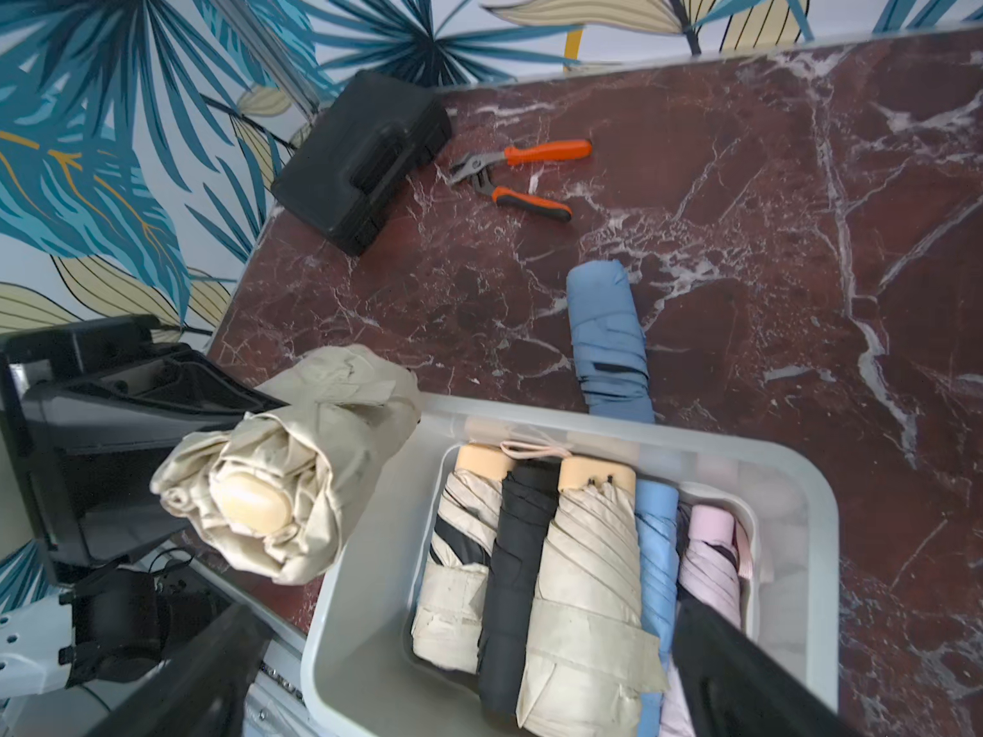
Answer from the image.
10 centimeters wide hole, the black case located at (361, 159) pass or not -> No.
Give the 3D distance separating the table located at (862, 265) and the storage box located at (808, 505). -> 27.5 centimeters.
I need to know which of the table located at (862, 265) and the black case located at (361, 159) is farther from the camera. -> The black case.
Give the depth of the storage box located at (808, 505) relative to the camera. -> 21.7 centimeters.
